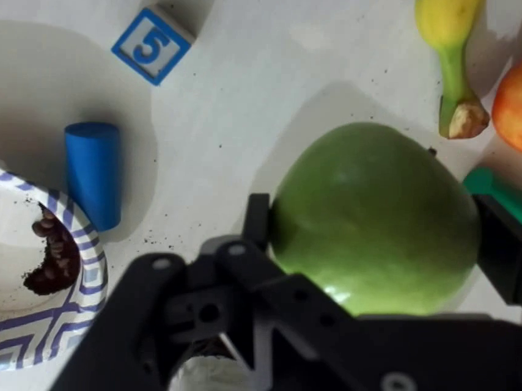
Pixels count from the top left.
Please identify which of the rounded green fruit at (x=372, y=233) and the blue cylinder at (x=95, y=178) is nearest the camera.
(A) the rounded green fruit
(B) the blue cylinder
A
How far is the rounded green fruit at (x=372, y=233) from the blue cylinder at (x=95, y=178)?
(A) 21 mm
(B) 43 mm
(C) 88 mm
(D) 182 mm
D
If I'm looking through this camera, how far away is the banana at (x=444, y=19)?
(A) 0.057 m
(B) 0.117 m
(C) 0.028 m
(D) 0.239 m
D
